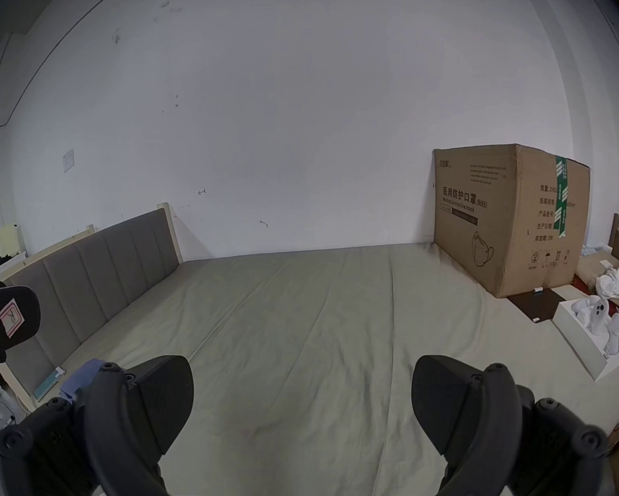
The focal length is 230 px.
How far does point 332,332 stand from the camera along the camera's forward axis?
56.6 cm

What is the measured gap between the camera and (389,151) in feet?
3.338

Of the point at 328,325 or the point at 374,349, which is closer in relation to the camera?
the point at 374,349

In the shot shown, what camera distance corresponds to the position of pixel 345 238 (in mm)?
1180

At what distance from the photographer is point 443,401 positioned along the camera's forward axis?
0.204 feet

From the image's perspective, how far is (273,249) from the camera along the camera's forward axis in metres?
1.228

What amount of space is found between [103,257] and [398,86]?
1566mm

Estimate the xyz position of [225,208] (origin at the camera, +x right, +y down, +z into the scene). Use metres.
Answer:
(-0.459, -0.221, 1.171)

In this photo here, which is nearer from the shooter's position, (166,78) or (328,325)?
(328,325)

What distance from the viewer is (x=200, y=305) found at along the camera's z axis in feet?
2.456

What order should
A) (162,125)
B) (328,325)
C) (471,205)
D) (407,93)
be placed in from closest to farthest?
(328,325)
(471,205)
(407,93)
(162,125)

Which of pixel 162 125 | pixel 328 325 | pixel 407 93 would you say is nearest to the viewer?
pixel 328 325

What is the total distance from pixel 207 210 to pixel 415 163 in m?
1.149

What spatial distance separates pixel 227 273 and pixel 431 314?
85.3cm

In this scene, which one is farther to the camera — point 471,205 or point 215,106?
point 215,106

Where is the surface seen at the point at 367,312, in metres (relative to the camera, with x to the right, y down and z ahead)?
(0.171, 0.187, 0.633)

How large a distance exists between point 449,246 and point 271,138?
1014 millimetres

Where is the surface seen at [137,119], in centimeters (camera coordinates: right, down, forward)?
(-107.1, -83.1, 100.0)

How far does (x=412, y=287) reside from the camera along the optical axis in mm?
731

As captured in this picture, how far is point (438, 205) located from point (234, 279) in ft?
3.492

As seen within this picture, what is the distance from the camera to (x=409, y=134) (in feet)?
3.205

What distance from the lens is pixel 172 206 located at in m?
1.185

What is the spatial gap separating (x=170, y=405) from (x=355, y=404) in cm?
40.0
